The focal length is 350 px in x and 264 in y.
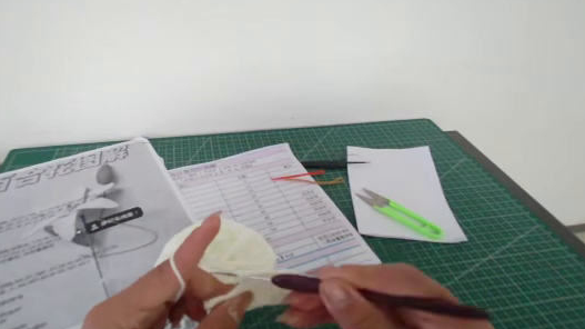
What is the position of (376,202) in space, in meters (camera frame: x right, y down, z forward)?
(0.091, 0.052, 0.426)

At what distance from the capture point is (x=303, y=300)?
0.686 feet

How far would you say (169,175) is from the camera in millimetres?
419

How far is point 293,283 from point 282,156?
267 millimetres

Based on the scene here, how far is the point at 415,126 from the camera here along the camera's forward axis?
0.552 meters

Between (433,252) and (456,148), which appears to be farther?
(456,148)

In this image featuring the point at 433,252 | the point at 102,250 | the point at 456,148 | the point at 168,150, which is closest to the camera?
the point at 102,250

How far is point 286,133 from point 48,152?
31.9 centimetres

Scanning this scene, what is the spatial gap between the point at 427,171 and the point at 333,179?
11.2 centimetres

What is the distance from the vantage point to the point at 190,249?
196 millimetres

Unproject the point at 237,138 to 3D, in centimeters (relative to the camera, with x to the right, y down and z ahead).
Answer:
(-7.8, -4.8, 48.7)

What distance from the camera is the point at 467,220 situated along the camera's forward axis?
1.403 ft

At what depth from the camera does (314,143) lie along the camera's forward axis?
493 millimetres

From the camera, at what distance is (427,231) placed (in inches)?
15.97

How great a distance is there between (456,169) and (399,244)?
16.8cm

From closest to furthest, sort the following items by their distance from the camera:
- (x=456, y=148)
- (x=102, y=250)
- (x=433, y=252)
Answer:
1. (x=102, y=250)
2. (x=433, y=252)
3. (x=456, y=148)

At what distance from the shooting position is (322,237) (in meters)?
0.388

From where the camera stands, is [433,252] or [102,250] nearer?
[102,250]

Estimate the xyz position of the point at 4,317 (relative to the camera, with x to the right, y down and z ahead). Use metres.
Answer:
(-0.233, 0.163, 0.292)

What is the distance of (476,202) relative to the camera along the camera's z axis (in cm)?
45.0

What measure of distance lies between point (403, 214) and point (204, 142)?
266 mm

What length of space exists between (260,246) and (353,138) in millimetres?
263

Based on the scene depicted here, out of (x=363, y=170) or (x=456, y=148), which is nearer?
(x=363, y=170)
